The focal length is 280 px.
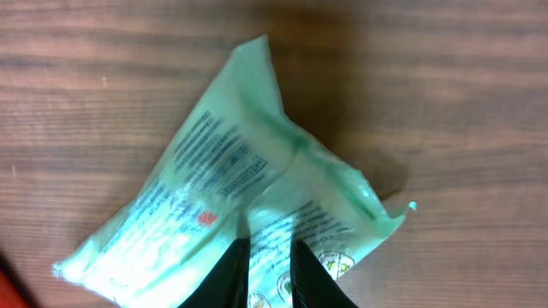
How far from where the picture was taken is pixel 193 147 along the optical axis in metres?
0.091

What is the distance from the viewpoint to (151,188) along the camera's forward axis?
0.099 meters

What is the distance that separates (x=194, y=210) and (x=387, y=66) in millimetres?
79

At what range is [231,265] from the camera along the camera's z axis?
2.87 inches

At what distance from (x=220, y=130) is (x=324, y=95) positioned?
0.035 m

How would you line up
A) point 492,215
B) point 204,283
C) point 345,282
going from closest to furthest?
point 204,283 → point 492,215 → point 345,282

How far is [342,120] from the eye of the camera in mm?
93

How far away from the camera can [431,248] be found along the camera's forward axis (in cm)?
11.4

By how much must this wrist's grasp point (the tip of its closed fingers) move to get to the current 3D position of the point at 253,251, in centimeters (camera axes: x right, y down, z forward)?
(-0.6, 0.0, 0.4)

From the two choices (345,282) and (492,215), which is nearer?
(492,215)

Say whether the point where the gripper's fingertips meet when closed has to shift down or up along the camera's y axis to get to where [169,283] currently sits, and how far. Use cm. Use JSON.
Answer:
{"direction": "down", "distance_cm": 1.8}

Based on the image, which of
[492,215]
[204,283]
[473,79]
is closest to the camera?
[204,283]

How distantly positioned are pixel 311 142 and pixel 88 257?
109 mm

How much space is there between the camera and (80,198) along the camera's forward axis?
117 mm

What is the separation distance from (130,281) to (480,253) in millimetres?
146

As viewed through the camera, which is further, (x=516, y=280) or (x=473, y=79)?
(x=516, y=280)

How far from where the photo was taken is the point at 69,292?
0.147m

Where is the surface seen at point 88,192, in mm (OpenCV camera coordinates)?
(-77, 17, 116)

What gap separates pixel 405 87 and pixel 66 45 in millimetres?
110

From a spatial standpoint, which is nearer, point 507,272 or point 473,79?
point 473,79

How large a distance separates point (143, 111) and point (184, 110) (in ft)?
0.050

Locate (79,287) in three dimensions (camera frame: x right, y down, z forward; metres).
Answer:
(-0.101, 0.070, 0.144)

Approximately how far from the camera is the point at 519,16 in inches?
2.99

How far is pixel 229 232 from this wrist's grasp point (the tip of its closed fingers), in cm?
1.6

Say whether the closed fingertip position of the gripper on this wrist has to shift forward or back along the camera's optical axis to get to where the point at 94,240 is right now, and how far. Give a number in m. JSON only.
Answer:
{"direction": "forward", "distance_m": 0.026}

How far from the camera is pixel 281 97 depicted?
0.091 meters

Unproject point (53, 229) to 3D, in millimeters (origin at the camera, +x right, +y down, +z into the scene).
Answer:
(-101, 36, 127)
